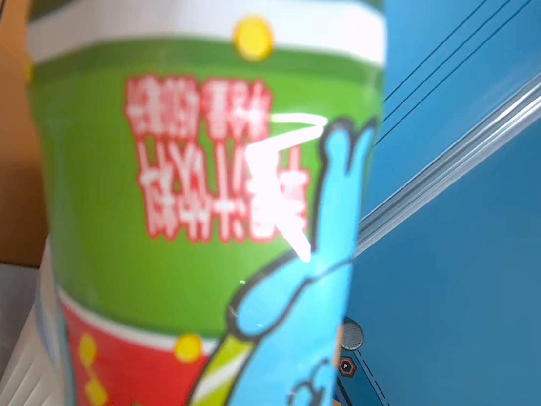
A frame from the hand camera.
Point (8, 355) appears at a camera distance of 0.37 m.
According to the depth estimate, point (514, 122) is 0.75 m from the camera.
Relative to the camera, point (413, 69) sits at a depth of 0.59 m.
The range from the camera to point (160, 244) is 0.04 m.
